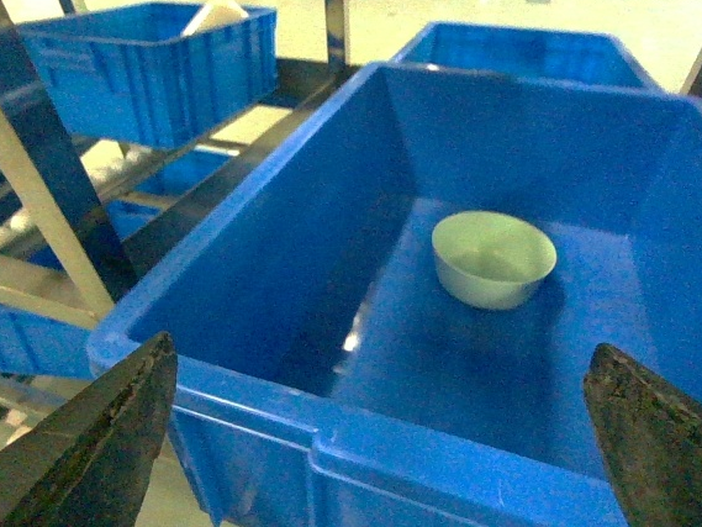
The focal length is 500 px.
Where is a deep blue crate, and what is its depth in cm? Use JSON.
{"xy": [339, 452], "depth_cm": 17.5}
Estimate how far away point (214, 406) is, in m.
0.20
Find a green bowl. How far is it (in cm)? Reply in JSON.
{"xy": [495, 257], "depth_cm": 54.9}
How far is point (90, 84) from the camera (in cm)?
76.1
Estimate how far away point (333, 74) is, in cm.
101.0
